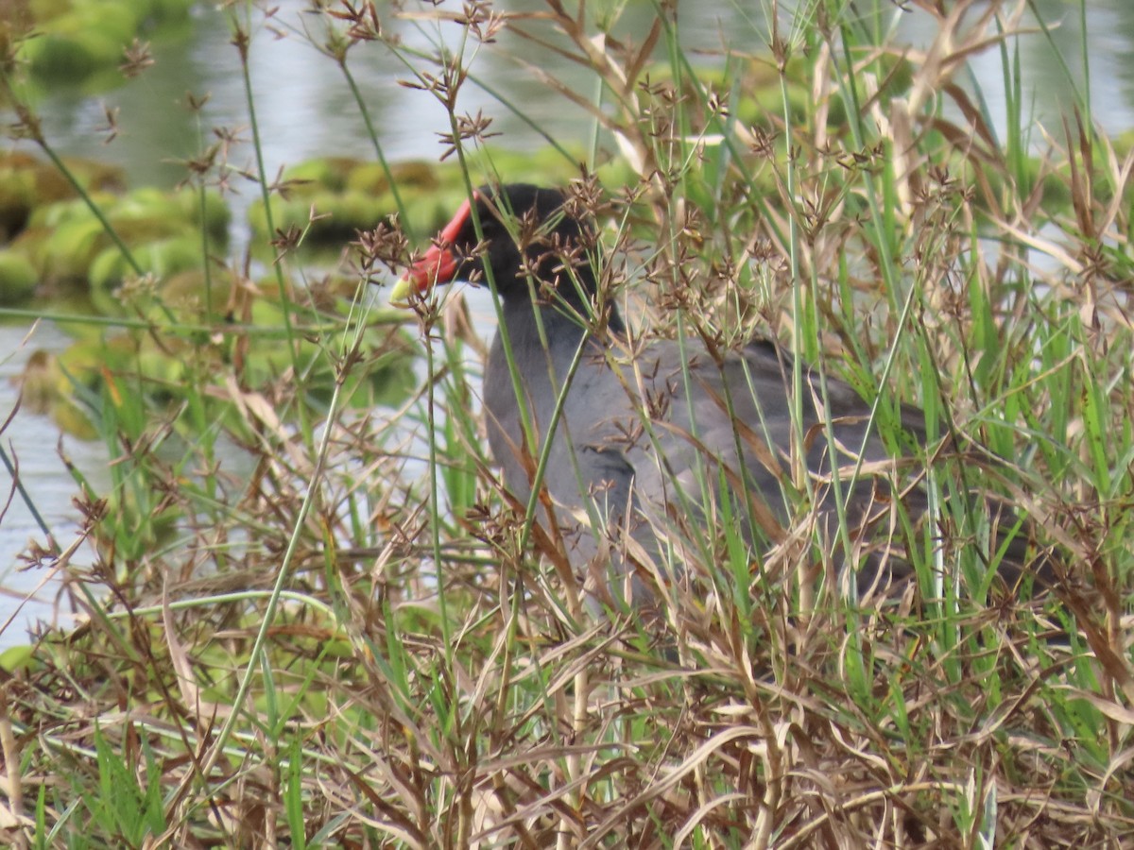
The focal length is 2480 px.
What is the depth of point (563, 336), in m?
1.093
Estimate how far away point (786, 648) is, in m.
0.739
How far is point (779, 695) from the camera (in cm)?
73.5
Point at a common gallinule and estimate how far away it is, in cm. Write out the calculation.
Pixel: (668, 420)
Edge pixels: (414, 266), (1044, 579)
Span in the image = √((1044 - 414)² + (579 - 266)²) = 703 px
Real span ≈ 26.0 cm
Depth = focal length · real span / span in the image = 2480 · 26.0 / 703 = 91.7 cm
